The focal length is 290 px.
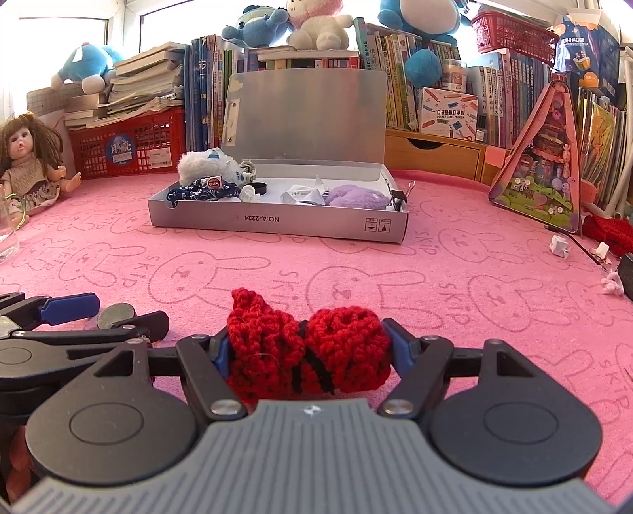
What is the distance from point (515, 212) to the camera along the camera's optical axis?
1.359ft

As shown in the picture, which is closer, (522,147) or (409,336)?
(409,336)

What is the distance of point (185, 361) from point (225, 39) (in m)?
0.665

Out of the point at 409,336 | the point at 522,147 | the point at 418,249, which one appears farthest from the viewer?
the point at 522,147

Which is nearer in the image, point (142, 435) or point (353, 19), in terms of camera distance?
point (142, 435)

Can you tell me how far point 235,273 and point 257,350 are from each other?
151 mm

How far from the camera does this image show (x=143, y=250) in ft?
0.904

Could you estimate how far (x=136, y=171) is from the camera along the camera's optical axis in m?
0.582

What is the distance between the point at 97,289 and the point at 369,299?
0.785 ft

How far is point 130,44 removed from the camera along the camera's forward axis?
2.077 feet

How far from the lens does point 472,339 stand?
181mm

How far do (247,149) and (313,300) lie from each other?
415 mm

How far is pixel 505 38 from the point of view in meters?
0.402

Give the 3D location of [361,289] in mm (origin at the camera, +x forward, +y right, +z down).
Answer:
(234, 38, 30)

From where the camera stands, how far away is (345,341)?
0.110 meters

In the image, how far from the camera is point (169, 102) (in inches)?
18.48

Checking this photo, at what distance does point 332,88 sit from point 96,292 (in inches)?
19.56

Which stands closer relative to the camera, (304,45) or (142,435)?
(142,435)

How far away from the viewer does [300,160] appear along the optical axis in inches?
19.17

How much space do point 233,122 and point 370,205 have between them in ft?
1.220

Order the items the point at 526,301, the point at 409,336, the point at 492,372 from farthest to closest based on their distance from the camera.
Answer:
the point at 526,301 → the point at 409,336 → the point at 492,372

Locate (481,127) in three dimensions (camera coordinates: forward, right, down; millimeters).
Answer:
(484, 337, -251)

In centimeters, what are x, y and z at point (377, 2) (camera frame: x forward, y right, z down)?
(46.5, 14.1, -55.2)
